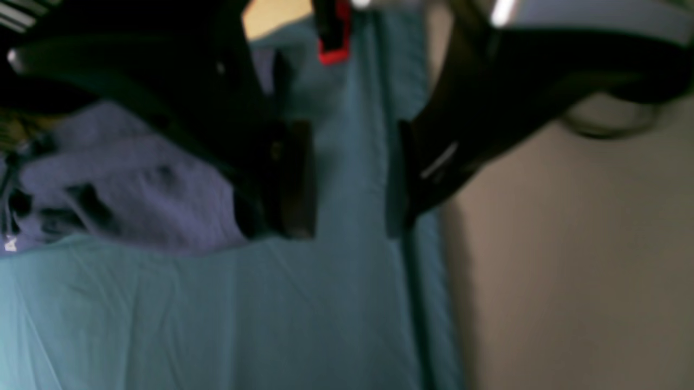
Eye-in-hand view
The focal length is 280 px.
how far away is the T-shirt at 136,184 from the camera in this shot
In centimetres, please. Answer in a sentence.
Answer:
It's about 31.7 cm away.
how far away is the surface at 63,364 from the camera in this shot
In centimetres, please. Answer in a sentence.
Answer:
It's about 32.1 cm away.
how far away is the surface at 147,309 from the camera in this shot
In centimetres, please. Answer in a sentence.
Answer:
It's about 28.3 cm away.
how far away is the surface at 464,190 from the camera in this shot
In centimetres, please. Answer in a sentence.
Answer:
It's about 18.8 cm away.
